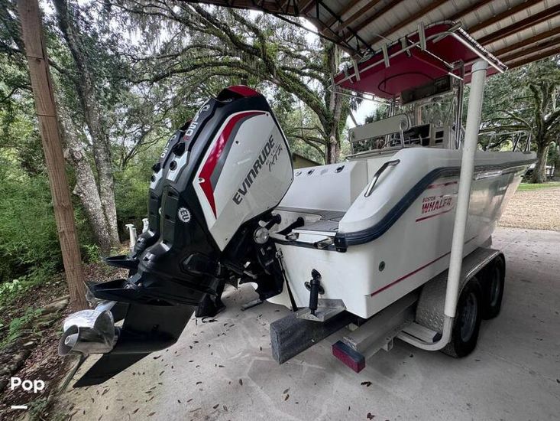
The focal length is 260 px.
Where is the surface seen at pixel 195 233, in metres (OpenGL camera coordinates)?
(-0.42, -0.12, -1.28)

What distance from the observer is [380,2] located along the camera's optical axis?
293 cm

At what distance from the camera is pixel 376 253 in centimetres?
133

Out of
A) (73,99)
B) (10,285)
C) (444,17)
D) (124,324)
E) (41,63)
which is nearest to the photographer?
(124,324)

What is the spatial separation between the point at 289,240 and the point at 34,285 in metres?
4.64

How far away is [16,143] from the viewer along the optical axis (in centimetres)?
585

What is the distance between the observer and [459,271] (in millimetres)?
1495

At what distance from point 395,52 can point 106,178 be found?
5424mm

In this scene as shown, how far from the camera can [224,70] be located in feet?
23.5

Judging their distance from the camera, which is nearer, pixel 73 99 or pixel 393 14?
pixel 393 14

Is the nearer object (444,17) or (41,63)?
(41,63)

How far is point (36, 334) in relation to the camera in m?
2.77

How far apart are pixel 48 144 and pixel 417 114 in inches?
164

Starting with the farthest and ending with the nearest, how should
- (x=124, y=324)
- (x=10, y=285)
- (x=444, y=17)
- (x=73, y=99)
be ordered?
(x=73, y=99) > (x=10, y=285) > (x=444, y=17) > (x=124, y=324)

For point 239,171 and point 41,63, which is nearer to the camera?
point 239,171

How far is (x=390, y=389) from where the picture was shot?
1748 millimetres

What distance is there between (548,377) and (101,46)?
7.56m

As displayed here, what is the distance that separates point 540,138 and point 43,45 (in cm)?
2004

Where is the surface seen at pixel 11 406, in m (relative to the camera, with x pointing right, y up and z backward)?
(-1.92, -1.40, -1.84)

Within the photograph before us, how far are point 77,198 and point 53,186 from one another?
410cm

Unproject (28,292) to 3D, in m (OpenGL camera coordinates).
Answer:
(-3.77, -1.22, -3.85)

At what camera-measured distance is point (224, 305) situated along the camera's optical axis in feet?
10.0

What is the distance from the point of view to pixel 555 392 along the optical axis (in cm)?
166
